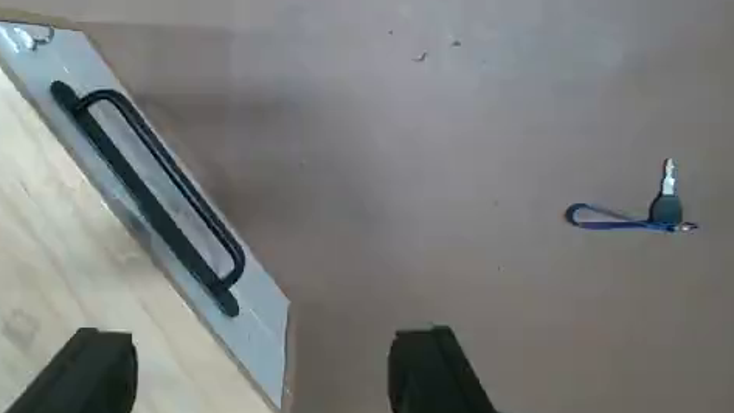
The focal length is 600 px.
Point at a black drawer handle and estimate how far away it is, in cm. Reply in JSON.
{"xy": [218, 286], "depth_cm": 43.5}
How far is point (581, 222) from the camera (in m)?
0.579
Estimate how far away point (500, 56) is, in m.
0.557
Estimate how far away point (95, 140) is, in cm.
40.8
